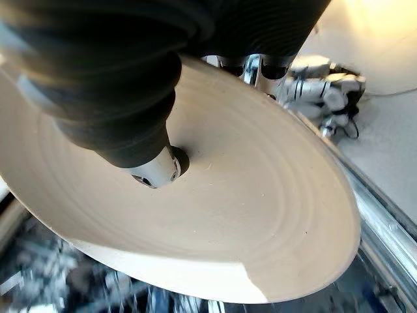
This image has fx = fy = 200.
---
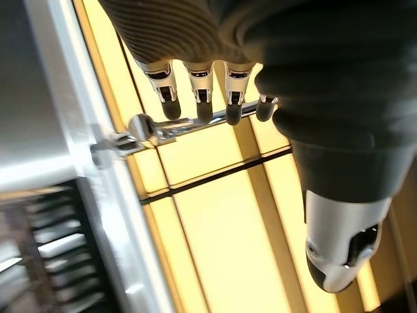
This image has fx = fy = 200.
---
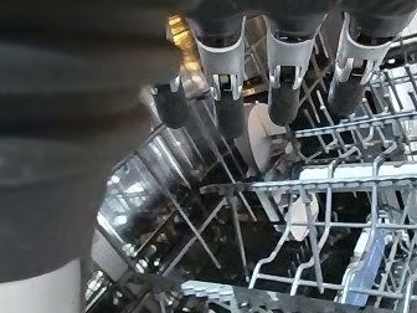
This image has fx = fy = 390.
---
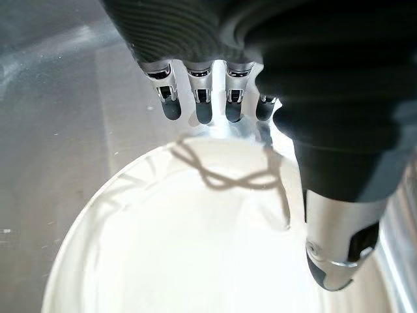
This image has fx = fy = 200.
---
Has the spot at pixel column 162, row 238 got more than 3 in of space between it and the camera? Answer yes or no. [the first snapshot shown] yes
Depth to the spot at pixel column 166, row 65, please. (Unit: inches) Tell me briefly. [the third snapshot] Maybe 2.6 in.
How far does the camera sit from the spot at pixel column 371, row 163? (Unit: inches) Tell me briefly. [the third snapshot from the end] Somewhere near 2.0 in.
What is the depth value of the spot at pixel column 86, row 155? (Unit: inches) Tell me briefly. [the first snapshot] Depth: 5.8 in.
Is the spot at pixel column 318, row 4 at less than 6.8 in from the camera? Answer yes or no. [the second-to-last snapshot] yes
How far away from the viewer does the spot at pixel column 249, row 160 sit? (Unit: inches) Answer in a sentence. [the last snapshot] The depth is 7.0 in.
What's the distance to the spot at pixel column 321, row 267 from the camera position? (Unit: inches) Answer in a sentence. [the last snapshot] I'd say 3.6 in.
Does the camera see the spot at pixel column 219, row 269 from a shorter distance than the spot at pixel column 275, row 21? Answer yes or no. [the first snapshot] no
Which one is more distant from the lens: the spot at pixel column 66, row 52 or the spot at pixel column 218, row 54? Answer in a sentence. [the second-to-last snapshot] The more distant is the spot at pixel column 218, row 54.
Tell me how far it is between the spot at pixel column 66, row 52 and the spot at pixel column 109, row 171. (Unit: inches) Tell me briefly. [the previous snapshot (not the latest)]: Looks like 0.8 in.
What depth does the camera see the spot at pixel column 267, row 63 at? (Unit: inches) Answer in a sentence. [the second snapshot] The camera is 2.5 in from the spot at pixel column 267, row 63.
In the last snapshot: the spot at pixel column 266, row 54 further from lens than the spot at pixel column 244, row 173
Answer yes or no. no
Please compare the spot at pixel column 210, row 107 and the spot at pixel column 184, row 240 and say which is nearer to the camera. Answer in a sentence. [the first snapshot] The spot at pixel column 210, row 107 is nearer.
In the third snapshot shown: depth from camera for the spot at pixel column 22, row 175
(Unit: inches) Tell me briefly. Around 2.0 in.
